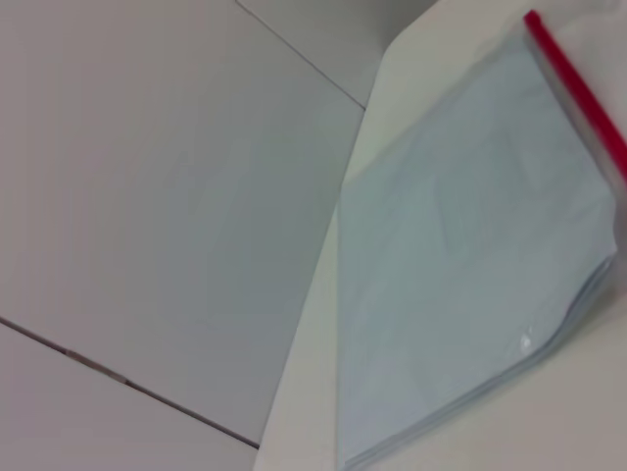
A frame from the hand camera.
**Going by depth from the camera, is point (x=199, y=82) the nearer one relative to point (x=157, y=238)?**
no

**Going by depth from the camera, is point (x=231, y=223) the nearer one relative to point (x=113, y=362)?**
no

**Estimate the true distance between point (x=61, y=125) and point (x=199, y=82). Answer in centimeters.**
Close to 14 cm.

